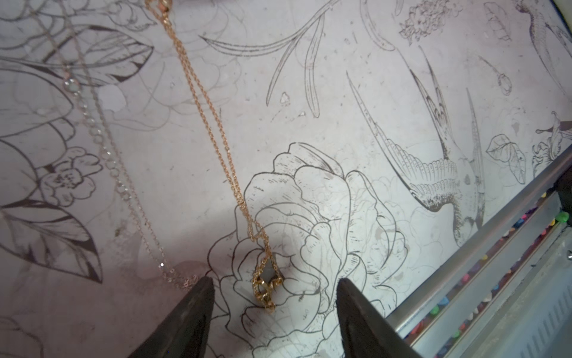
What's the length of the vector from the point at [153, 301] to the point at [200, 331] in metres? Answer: 0.044
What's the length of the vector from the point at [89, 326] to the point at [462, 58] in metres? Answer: 0.311
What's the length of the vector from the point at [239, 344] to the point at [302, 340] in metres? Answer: 0.038
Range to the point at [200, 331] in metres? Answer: 0.068
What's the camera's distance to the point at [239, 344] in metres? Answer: 0.109
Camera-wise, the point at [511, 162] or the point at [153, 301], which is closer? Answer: point at [153, 301]
